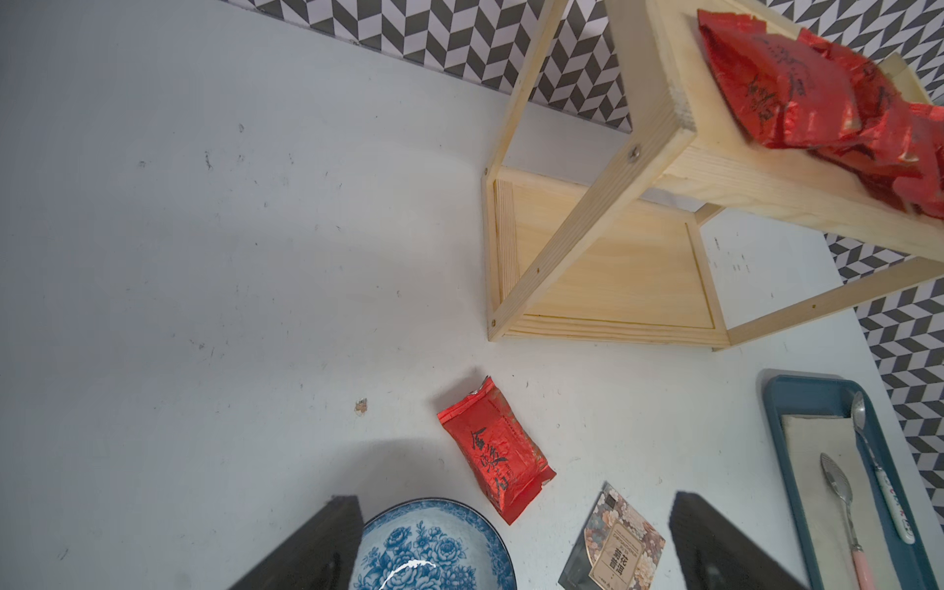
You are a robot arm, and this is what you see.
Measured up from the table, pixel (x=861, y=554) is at 1.8 cm.
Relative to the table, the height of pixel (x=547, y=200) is 1.6 cm.
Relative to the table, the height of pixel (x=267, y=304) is 0.0 cm.
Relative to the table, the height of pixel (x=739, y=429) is 0.0 cm.
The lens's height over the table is 29.2 cm.
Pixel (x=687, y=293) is 2.1 cm above the table.
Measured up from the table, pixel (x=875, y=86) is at 24.2 cm.
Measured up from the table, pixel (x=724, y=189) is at 21.4 cm.
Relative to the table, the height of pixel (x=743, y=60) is 22.6 cm.
